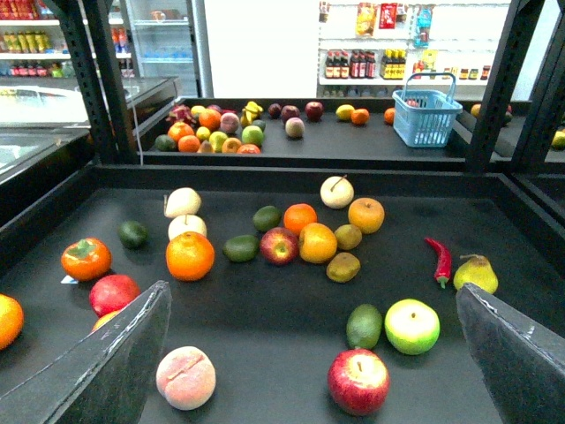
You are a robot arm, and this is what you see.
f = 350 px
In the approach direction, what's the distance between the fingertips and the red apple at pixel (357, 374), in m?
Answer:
0.225 metres forward.
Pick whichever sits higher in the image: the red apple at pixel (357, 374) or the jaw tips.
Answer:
The jaw tips are higher in the image.
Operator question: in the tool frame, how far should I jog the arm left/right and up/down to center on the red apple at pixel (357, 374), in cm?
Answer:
It's 9.3 centimetres right and 35.1 centimetres down.
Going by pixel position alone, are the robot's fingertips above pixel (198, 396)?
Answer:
Yes.
